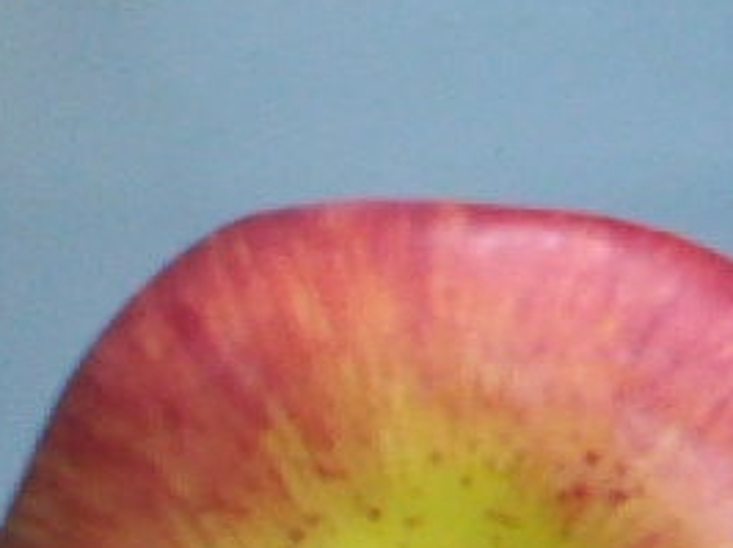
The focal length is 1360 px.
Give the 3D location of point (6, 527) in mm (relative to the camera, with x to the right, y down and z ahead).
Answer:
(-25, 18, 97)

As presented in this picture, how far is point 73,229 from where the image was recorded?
1470 millimetres

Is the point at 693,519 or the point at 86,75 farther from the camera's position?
the point at 86,75

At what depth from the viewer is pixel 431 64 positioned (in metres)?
1.567

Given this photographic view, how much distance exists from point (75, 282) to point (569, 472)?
1.378 meters

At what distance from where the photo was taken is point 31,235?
1.470m

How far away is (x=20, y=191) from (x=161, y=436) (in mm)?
1464

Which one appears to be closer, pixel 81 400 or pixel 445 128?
pixel 81 400

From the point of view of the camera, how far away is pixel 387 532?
0.287 ft

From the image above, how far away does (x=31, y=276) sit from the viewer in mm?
1439

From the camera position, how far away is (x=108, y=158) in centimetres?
152.4

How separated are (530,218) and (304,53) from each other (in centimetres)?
151.7

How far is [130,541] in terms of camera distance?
87 millimetres

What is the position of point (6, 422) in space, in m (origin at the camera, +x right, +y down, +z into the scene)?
(-0.346, 0.144, 1.341)

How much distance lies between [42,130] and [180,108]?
0.154 metres

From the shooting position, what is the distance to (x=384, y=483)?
0.088 meters

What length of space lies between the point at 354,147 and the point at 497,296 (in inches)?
55.87

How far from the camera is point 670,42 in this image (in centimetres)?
155.8

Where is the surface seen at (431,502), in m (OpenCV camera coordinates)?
(0.004, 0.015, 0.088)

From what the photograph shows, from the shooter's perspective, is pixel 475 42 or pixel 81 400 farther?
pixel 475 42
